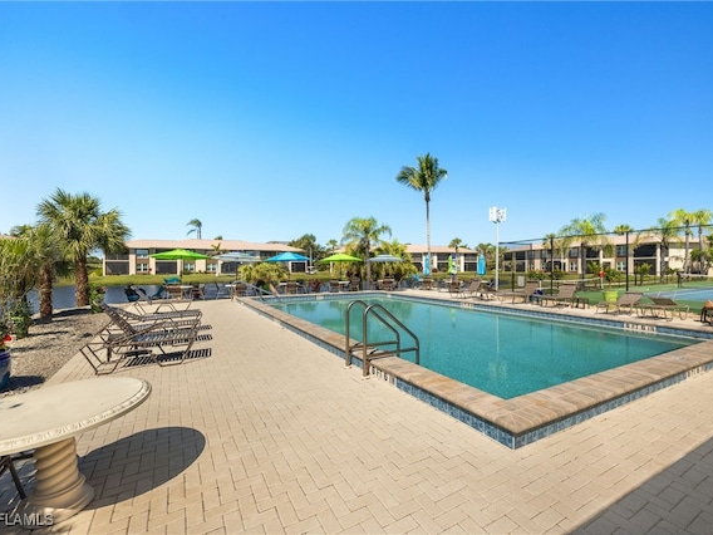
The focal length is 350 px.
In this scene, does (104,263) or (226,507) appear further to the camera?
(104,263)

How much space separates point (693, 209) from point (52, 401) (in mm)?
46359

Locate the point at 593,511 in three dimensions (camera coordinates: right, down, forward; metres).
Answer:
(1.61, 1.65, 2.28)

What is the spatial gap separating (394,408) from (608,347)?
6.66 meters

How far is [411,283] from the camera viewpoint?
23.4 meters

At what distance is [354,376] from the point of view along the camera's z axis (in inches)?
215

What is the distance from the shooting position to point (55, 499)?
2450 mm

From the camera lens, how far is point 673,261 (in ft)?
142

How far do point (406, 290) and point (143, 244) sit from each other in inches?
1484

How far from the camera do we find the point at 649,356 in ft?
23.7

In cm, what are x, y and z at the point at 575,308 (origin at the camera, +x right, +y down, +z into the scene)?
(804, 149, 1236)

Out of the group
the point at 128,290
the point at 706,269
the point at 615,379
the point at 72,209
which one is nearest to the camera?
the point at 615,379

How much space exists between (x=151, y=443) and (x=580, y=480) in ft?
12.6

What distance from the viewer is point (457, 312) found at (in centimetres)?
1359

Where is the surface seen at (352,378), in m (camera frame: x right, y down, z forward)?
(-0.05, 1.71, 5.34)

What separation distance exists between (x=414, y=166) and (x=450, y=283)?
11.2 meters

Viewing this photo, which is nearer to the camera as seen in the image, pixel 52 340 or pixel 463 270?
pixel 52 340

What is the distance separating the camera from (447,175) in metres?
25.7

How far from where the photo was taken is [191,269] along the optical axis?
48.1 metres

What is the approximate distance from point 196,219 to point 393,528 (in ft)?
276

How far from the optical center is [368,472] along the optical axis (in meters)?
2.82

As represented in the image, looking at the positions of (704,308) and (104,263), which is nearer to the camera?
(704,308)

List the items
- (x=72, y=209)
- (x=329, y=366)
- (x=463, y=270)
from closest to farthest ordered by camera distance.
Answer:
(x=329, y=366)
(x=72, y=209)
(x=463, y=270)
